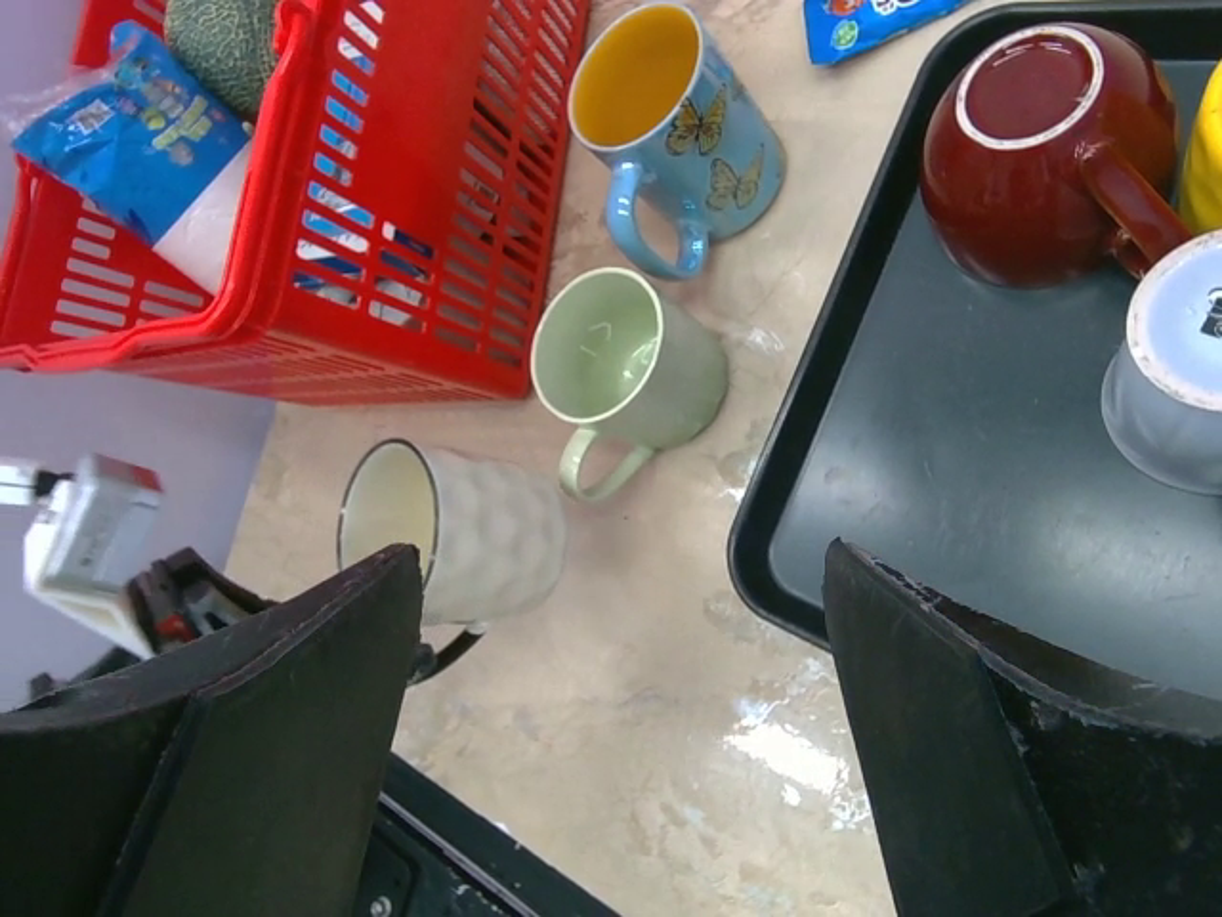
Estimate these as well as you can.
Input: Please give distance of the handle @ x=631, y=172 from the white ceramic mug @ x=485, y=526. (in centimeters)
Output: 20.0
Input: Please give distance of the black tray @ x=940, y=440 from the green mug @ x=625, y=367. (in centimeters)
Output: 20.0
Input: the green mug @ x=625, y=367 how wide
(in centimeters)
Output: 9.2
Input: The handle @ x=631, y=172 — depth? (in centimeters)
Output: 39.4
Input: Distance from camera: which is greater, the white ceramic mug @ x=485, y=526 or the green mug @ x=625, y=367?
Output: green mug
